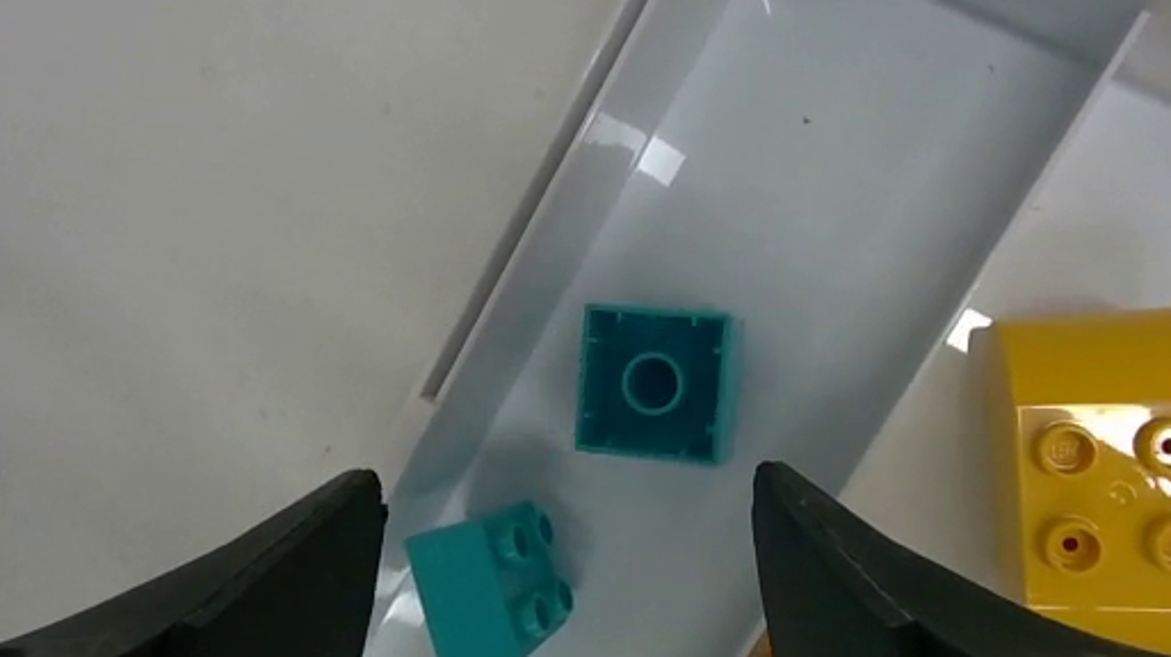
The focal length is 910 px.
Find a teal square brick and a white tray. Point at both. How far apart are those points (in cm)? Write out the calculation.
Teal square brick: pixel (494, 591), depth ~ 18.9 cm
White tray: pixel (850, 67), depth ~ 19.6 cm
Offset in the image plane ~ 13.6 cm
Depth offset = 19.6 - 18.9 = 0.7 cm
Straight-line distance = sqrt(offset in the image plane**2 + depth offset**2) = sqrt(13.6**2 + 0.7**2) = 13.6 cm
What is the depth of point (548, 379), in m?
0.219
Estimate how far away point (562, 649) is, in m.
0.218
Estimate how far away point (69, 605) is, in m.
0.277
